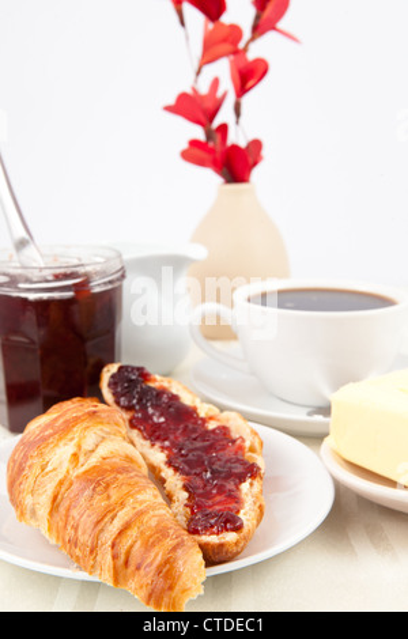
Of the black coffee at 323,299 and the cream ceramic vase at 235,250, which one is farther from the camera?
cream ceramic vase
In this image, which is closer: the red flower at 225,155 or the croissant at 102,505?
croissant
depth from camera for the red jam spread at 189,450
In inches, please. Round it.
24
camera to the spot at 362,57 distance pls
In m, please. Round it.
1.12
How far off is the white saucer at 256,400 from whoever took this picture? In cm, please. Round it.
71
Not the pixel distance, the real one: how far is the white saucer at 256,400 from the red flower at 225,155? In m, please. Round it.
0.21
